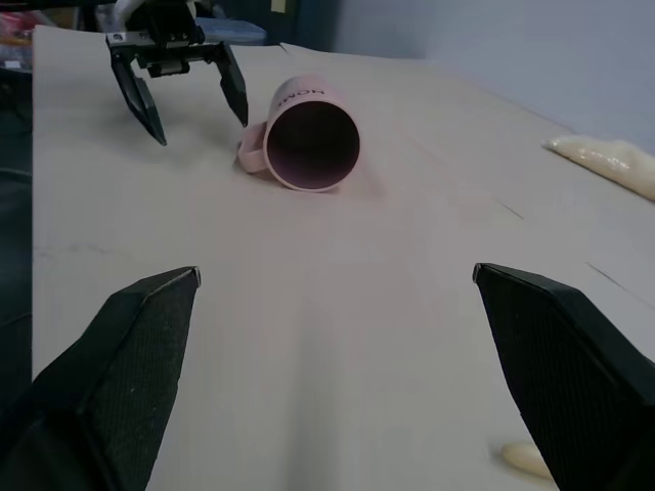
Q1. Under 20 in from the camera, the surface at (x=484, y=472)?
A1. Yep.

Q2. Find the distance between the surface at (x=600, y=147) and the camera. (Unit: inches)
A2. 22 in.

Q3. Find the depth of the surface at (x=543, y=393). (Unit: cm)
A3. 7 cm.

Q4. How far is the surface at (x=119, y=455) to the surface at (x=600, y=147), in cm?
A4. 68 cm.

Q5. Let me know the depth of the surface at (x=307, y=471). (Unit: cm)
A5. 17 cm.

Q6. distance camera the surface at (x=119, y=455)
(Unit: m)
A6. 0.06 m.

